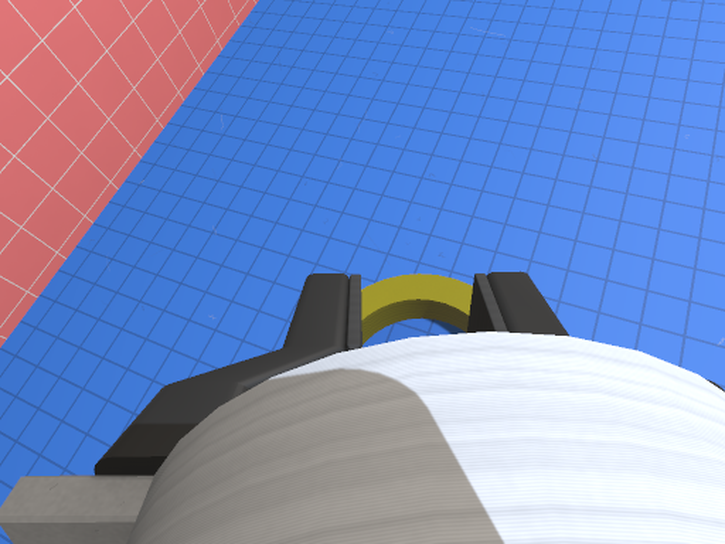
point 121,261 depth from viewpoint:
31.2cm
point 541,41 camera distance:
33.8cm
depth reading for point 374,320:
24.5cm
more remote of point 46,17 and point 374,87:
point 46,17
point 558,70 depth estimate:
32.3cm
